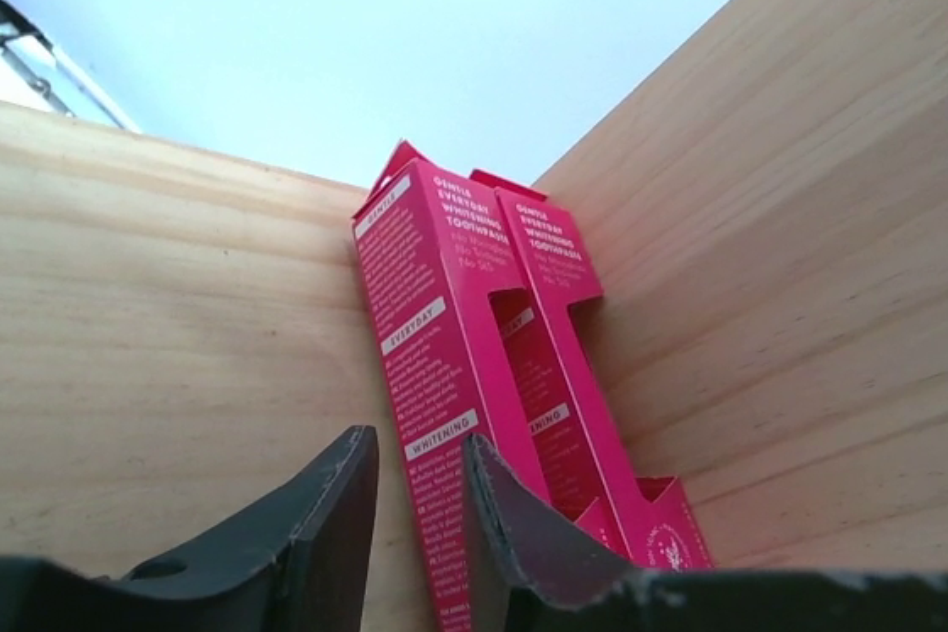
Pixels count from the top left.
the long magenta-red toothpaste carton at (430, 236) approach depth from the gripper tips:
5.4 centimeters
